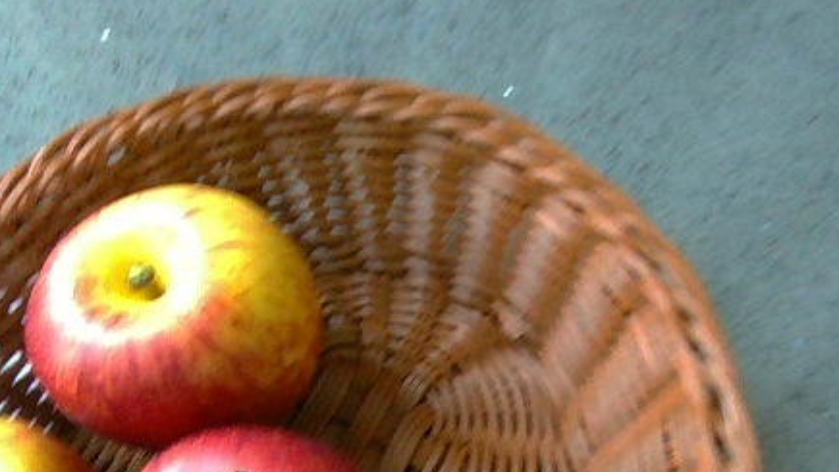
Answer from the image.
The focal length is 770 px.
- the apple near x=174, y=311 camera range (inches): 8.0
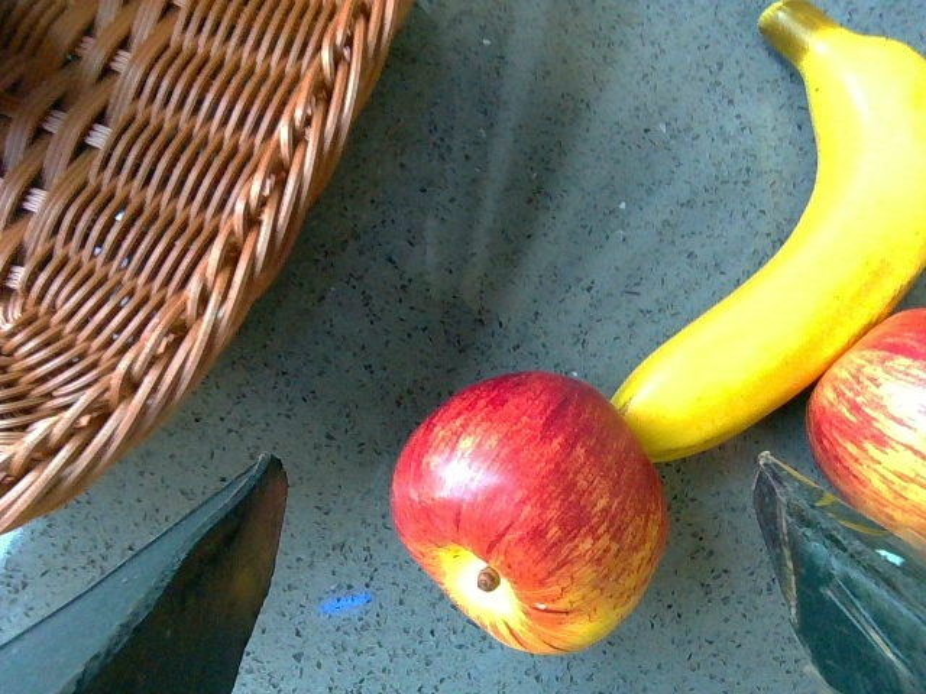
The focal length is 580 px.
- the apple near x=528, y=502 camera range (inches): 5.1
